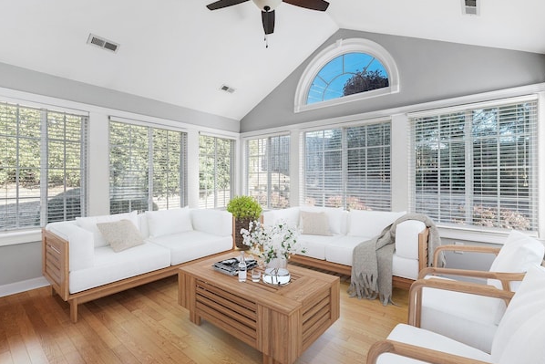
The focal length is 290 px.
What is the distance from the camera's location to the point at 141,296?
3303 millimetres

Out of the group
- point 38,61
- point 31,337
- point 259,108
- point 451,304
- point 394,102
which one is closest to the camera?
point 451,304

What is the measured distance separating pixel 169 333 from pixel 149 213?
1929mm

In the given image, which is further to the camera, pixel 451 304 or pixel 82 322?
pixel 82 322

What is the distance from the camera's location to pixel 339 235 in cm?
413

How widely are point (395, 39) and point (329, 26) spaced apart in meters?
1.09

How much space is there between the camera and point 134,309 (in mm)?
2969

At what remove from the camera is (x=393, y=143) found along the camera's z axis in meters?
4.22

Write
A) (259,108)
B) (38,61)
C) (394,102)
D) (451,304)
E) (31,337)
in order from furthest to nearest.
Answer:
(259,108) → (394,102) → (38,61) → (31,337) → (451,304)

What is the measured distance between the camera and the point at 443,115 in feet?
12.6

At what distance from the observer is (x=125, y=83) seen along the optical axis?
4217 mm

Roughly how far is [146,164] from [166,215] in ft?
3.62

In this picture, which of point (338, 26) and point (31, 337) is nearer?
point (31, 337)

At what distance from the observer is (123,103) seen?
14.3 ft

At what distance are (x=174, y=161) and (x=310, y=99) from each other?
8.86 ft

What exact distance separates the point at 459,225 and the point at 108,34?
16.3 feet

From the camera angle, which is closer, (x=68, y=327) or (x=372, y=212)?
(x=68, y=327)

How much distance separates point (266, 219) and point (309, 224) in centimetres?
64

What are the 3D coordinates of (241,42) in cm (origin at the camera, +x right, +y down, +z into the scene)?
(-47, -209, 431)

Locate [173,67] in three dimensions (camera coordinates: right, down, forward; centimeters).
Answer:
(-147, -171, 429)

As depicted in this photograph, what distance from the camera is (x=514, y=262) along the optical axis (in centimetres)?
191

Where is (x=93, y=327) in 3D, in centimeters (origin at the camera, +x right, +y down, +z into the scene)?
(-162, 131, 264)

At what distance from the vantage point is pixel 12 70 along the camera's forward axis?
3.38m
